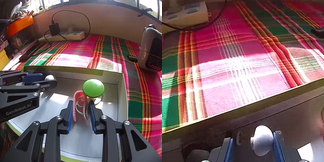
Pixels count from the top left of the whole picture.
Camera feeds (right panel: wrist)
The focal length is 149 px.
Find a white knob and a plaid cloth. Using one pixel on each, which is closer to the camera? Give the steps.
White knob: pixel (262, 140), depth ≈ 11.1 cm
Plaid cloth: pixel (217, 59), depth ≈ 19.5 cm
Depths: 11.1 < 19.5
Closer: white knob
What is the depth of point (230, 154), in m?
0.097
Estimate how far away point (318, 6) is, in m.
0.387
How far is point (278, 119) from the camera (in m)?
0.145
